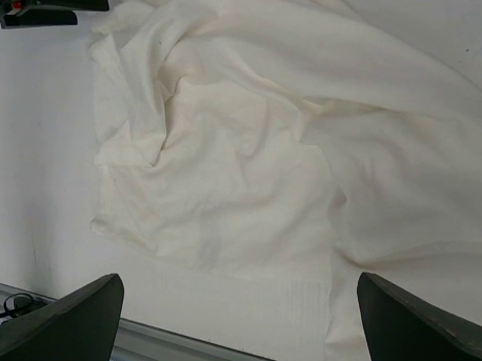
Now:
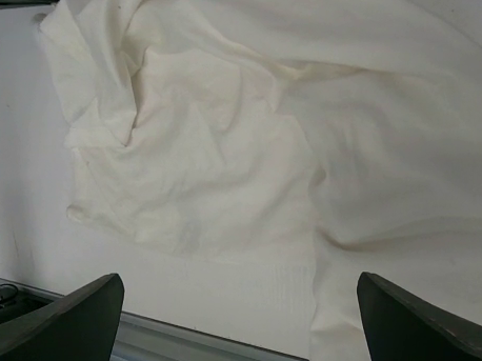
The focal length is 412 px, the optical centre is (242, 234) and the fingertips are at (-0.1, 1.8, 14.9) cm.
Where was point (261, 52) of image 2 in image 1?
[289, 88]
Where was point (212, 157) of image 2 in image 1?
[236, 179]
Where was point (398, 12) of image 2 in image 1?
[413, 60]
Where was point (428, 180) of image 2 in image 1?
[439, 208]
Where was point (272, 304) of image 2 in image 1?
[287, 318]
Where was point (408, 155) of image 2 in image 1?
[421, 185]
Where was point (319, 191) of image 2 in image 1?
[338, 214]
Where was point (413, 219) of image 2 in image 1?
[424, 242]
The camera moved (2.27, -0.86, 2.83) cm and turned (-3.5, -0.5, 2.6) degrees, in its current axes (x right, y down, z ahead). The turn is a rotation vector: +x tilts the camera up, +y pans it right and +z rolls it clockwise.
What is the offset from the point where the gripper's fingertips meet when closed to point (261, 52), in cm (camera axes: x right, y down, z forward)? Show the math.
In image 1: (289, 88)
Lens distortion: small
Without the rotation = (289, 88) rotated by (3.5, 0.5, -2.6) degrees = (286, 57)
Parallax in x = 286 - 261 = 25 px
Pixels from centre = 286 - 242 = 44 px
Depth = (focal length * move right - pixels from centre * move ahead) / parallax = (412 * 2.27 - 44 * 2.83) / 25 = (935.24 - 124.52) / 25 = 810.72 / 25 = 32.4 cm
Right of the camera: about 1.5 cm
Down from the camera: about -14.5 cm
From the fingertips = (right, down, depth) - fingertips = (1.5, -14.5, 32.4) - (-0.1, 1.8, 14.9) = (1.6, -16.3, 17.5) cm
If I closed now, would that point be between the fingertips? no
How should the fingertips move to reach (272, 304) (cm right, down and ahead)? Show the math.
In image 1: (287, 318)
Lens distortion: small
Without the rotation = (287, 318) rotated by (3.5, 0.5, -2.6) degrees = (293, 290)
Parallax in x = 293 - 272 = 21 px
Pixels from centre = 293 - 242 = 51 px
Depth = (focal length * move right - pixels from centre * move ahead) / parallax = (412 * 2.27 - 51 * 2.83) / 21 = (935.24 - 144.33) / 21 = 790.91 / 21 = 37.7 cm
Right of the camera = (x - centre x) * depth / focal length = (272 - 242) * 37.7 / 412 = 2.7 cm
Down from the camera = (y - centre y) * depth / focal length = (304 - 234) * 37.7 / 412 = 6.4 cm
From the fingertips = (right, down, depth) - fingertips = (2.7, 6.4, 37.7) - (-0.1, 1.8, 14.9) = (2.8, 4.6, 22.8) cm
If I closed now, would that point be between the fingertips? no
